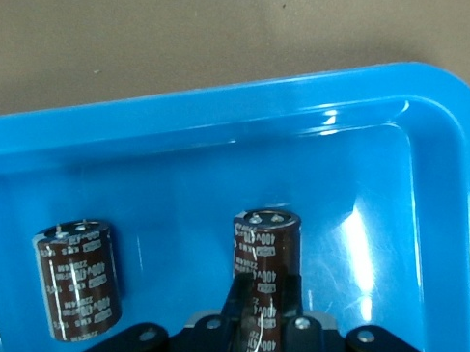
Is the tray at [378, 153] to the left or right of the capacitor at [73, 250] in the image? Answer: right
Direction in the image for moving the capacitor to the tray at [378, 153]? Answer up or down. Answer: up
